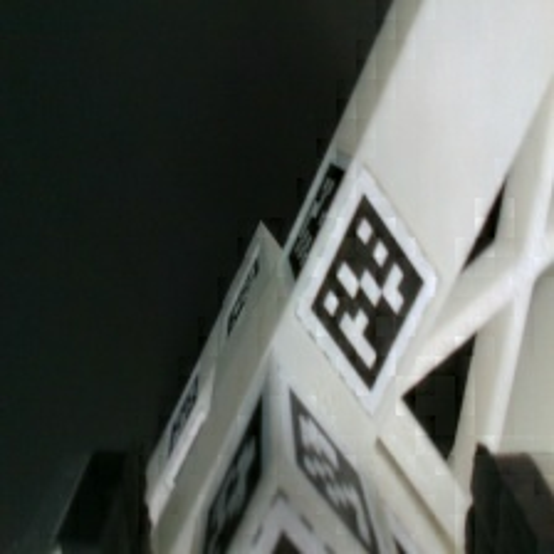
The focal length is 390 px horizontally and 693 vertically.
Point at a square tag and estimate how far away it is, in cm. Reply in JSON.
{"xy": [367, 288], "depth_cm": 10.1}
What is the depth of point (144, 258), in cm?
19.0
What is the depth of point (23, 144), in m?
0.179
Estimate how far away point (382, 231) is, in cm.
10.0
